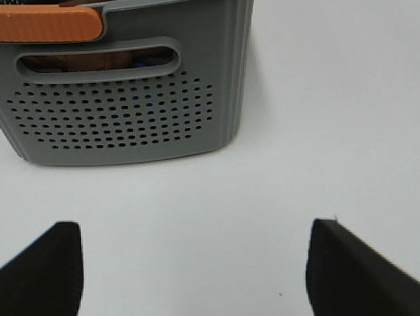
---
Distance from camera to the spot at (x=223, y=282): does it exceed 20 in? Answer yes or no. No
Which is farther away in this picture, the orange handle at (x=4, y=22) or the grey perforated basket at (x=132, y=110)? The grey perforated basket
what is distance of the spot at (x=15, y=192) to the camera Roughly 17.0 in
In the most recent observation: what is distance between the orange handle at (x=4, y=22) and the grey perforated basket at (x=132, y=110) Roughly 4.8 in
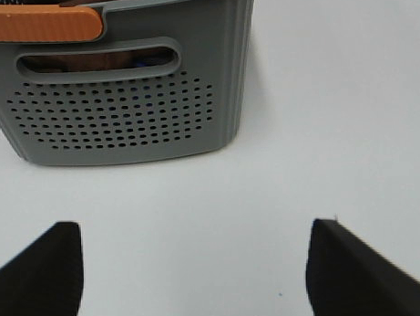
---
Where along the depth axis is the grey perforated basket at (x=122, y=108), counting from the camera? Roughly 14.7 in
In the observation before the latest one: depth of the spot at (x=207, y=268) Roughly 15.1 in
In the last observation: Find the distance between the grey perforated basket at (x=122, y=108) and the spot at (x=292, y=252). Roughly 7.4 in
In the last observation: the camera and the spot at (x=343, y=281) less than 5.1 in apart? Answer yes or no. Yes
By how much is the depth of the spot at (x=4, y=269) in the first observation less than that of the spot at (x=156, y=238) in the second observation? 12.2 in
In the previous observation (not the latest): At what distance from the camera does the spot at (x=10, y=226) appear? Roughly 16.1 in
